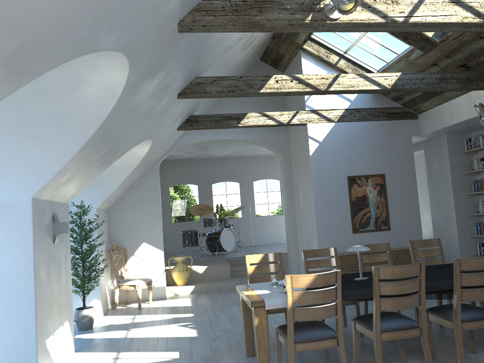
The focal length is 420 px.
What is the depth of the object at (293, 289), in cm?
405.7
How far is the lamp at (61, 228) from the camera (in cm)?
454.4
